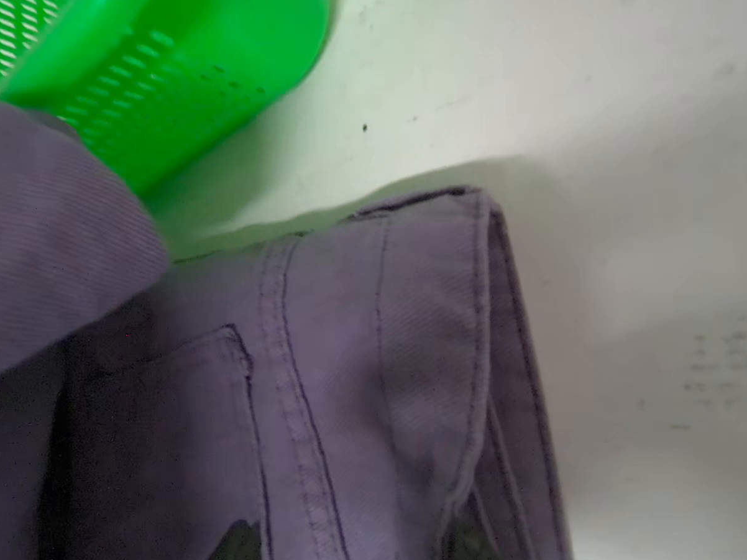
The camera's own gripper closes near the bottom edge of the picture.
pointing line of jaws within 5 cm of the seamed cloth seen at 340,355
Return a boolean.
true
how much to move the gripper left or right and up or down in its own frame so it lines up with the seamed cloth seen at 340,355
left: 0.4 cm, then up: 2.4 cm
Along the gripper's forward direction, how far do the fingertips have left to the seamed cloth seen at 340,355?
about 3.6 cm
